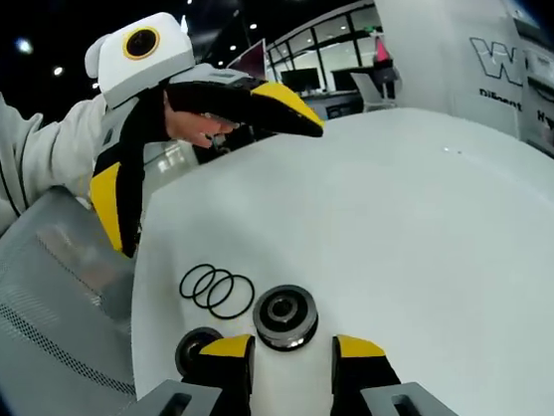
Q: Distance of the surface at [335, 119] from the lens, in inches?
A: Approximately 27.5 in.
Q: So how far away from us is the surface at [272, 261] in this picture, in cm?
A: Roughly 18.6 cm from the viewpoint.
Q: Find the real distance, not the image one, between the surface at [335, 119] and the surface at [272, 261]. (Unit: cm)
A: 66.8 cm or so.
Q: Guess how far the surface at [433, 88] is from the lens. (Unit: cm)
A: 136.9 cm.
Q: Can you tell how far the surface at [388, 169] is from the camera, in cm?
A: About 28.6 cm.
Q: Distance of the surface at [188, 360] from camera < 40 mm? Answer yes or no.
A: No
